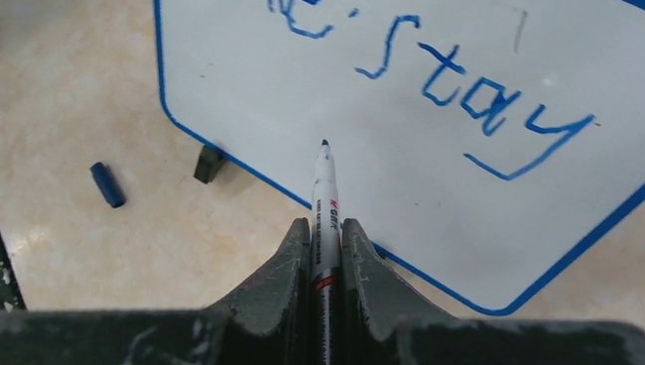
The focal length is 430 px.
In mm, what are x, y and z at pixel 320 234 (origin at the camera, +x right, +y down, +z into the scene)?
(-1, 15, 122)

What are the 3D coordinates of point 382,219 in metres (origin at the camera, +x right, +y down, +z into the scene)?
(0.041, 0.025, 0.288)

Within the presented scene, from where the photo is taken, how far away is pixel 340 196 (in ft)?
0.98

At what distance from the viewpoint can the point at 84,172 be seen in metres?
0.39

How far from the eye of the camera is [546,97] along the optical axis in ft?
0.62

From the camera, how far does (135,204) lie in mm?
373

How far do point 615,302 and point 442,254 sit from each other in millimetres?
142

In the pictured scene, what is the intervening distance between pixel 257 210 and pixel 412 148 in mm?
157

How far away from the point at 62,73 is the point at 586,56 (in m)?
0.43

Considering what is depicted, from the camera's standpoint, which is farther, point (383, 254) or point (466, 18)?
point (383, 254)

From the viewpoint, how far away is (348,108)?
0.831ft

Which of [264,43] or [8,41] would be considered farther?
[8,41]

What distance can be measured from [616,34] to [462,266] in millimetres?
159

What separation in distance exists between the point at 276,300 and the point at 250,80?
0.23 metres

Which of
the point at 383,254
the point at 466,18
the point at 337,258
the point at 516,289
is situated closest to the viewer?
the point at 337,258

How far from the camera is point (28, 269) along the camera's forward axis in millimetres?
381

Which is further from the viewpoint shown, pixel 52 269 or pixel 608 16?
pixel 52 269

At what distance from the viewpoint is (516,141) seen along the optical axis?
20.8 centimetres

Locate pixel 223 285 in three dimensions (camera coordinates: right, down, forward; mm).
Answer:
(-79, 82, 349)

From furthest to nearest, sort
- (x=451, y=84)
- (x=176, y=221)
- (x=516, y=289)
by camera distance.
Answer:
(x=176, y=221)
(x=516, y=289)
(x=451, y=84)

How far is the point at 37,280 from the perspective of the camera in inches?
14.88

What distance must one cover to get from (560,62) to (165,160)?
0.31 metres

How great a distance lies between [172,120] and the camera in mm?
355
